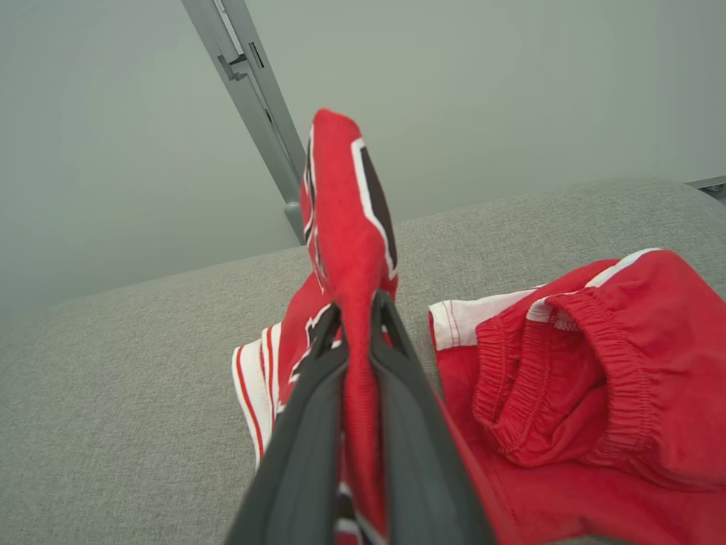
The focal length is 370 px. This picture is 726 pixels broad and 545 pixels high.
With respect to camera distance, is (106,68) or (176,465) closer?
(176,465)

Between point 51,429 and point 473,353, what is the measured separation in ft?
1.143

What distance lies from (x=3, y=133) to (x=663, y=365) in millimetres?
805

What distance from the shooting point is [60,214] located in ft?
2.068

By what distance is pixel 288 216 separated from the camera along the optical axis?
655 mm

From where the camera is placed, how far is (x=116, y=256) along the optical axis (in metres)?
0.709

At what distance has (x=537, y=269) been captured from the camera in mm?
297

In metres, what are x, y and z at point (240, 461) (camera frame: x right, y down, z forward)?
(-0.080, 0.124, 0.240)

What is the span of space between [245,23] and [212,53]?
0.059 meters

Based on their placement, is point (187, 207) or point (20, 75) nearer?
point (20, 75)

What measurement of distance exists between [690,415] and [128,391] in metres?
0.370

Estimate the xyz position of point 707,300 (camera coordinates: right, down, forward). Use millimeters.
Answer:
(192, 16, 209)

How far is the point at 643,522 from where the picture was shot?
0.163 m

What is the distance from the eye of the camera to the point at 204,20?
1.447 feet

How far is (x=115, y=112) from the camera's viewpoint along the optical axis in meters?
0.512

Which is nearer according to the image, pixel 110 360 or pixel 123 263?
pixel 110 360

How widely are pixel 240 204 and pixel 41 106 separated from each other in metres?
0.310

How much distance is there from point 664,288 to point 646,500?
11.0 cm

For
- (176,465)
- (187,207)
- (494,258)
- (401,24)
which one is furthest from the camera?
(187,207)

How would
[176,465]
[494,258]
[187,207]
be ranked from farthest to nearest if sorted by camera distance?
[187,207] > [494,258] > [176,465]

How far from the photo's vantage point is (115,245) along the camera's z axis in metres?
0.687

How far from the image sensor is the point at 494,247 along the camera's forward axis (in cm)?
32.6

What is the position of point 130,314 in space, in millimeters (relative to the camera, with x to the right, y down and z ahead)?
(-242, 44, 376)
